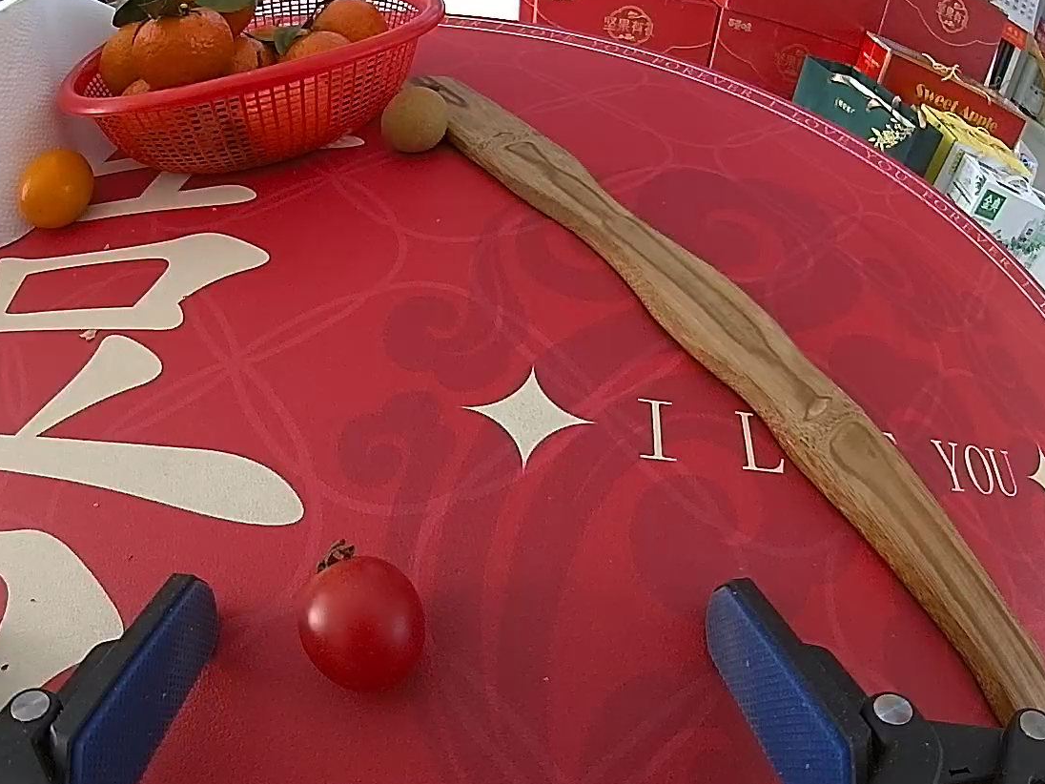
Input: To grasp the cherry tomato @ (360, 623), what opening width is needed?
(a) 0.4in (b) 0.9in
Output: b
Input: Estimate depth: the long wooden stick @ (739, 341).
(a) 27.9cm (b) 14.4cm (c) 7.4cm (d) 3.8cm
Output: b
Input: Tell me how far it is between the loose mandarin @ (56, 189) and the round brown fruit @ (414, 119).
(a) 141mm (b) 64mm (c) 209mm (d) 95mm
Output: a
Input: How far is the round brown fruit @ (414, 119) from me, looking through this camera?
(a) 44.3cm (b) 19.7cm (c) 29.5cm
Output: b
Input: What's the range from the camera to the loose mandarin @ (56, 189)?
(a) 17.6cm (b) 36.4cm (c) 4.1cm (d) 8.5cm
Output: a
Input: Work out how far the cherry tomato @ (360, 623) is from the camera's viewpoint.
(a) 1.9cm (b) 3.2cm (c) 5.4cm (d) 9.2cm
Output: d
